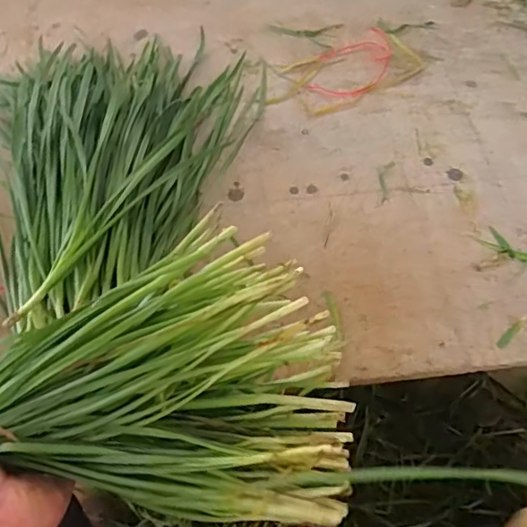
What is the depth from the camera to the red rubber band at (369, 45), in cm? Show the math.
Opposite edges: (305, 89), (390, 45)
Actual size across the view ≈ 12.4 cm
Apparent size = sqrt((390 - 305)^2 + (89 - 45)^2) = 96 px
Focal length ≈ 550 px
Distance from the camera = focal length * actual size / apparent size = 550 * 12.4 / 96 = 71.0 cm
